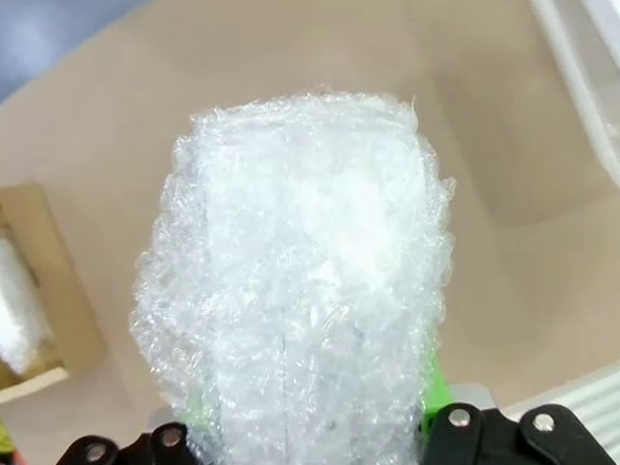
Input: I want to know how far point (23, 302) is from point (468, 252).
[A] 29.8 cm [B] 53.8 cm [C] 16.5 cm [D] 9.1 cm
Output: B
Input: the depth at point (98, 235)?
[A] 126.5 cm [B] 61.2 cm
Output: B
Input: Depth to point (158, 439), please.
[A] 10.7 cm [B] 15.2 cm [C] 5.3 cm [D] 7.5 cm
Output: A
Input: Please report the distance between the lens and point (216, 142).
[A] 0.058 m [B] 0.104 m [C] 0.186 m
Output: B
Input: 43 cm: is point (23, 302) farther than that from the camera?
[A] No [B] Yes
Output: B
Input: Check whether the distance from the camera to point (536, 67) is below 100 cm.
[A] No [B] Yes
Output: B
